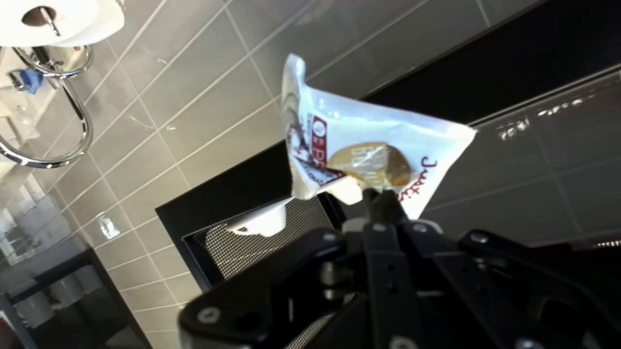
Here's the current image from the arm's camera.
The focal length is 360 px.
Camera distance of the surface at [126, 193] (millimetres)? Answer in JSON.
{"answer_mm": 1184}
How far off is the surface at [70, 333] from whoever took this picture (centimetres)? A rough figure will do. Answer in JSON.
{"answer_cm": 160}
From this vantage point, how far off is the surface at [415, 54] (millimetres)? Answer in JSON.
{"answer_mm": 549}
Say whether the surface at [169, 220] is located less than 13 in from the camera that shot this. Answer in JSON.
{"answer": false}
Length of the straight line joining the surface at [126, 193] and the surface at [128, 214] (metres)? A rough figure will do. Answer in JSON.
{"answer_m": 0.09}
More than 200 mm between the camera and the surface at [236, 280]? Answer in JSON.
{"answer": false}
